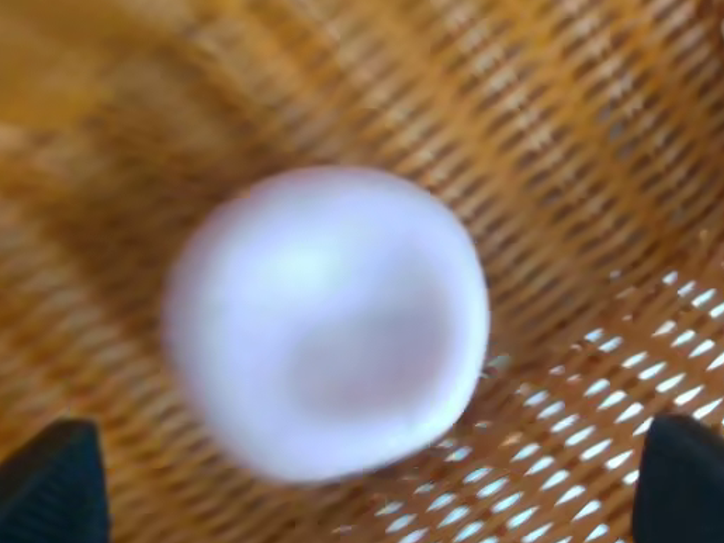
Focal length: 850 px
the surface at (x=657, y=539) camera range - 0.12m
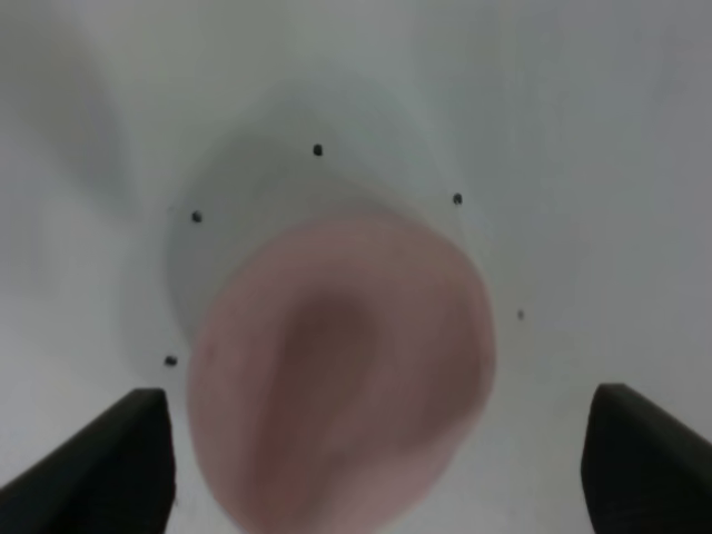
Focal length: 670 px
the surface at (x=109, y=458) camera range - 0.10m
